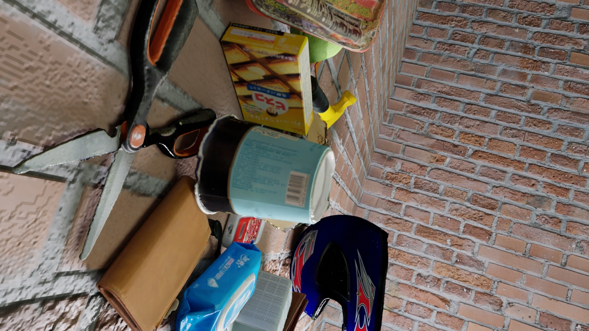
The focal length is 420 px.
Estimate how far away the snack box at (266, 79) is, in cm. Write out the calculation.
Edge pixels: (267, 29), (267, 126)
True span ≈ 11.2 cm
Apparent span = 126 − 29 = 97 px
Depth = focal length × true span / apparent span = 420 × 11.2 / 97 = 48.5 cm
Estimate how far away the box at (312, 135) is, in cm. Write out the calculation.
Edge pixels: (325, 123), (277, 228)
True span ≈ 15.3 cm
Apparent span = √((325 − 277)² + (228 − 123)²) = 115 px
Depth = focal length × true span / apparent span = 420 × 15.3 / 115 = 55.9 cm
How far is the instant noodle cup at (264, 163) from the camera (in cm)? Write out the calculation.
Edge pixels: (196, 169), (334, 169)
True span ≈ 14.4 cm
Apparent span = 334 − 196 = 138 px
Depth = focal length × true span / apparent span = 420 × 14.4 / 138 = 43.8 cm
